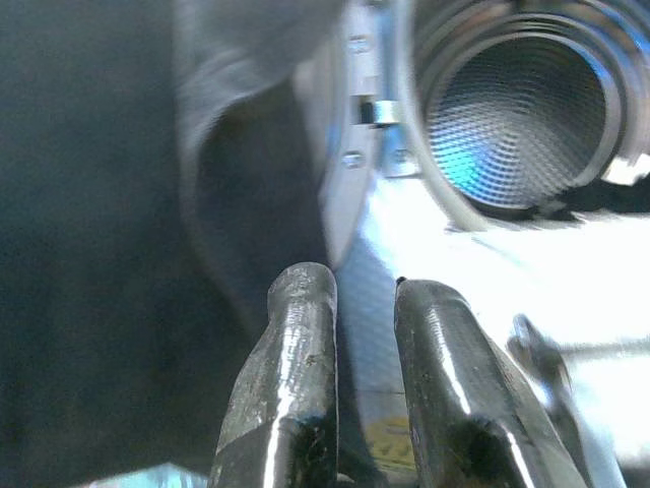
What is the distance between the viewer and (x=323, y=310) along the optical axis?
0.251 feet

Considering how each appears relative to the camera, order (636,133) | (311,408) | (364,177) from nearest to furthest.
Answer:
(311,408) < (364,177) < (636,133)

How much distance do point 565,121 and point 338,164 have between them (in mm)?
597

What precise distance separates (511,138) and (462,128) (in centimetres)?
9.0

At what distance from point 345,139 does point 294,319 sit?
271 mm

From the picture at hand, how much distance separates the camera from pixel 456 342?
0.217 ft

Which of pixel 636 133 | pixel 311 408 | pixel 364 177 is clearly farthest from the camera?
pixel 636 133

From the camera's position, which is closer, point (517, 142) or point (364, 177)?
point (364, 177)

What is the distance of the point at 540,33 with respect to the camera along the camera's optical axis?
687mm

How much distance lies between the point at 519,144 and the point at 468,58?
18.3 cm

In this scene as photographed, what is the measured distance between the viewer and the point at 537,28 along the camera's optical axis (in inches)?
26.87

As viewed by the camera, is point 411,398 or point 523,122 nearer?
point 411,398

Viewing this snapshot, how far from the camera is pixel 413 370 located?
2.87 inches

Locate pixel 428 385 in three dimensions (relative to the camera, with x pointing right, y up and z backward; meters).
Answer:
(0.016, -0.022, -0.066)

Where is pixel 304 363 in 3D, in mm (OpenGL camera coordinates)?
(-4, -18, -62)

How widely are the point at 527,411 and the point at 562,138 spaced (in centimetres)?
80.3

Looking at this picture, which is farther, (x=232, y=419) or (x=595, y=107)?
(x=595, y=107)

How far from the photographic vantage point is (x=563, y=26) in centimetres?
66.7

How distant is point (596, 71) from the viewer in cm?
67.9

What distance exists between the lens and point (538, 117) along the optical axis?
28.88 inches

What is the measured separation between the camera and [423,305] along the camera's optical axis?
0.251 ft

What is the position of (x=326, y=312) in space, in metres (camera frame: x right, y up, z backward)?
(-0.001, -0.013, -0.077)

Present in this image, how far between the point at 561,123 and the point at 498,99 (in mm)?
118
